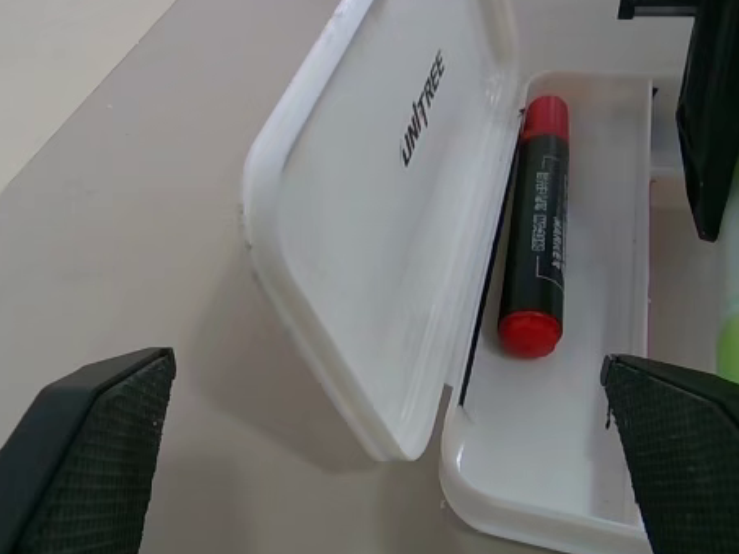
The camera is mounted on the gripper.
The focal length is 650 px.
the red marker depth (from camera): 0.172 m
breadth of the red marker: 0.015 m
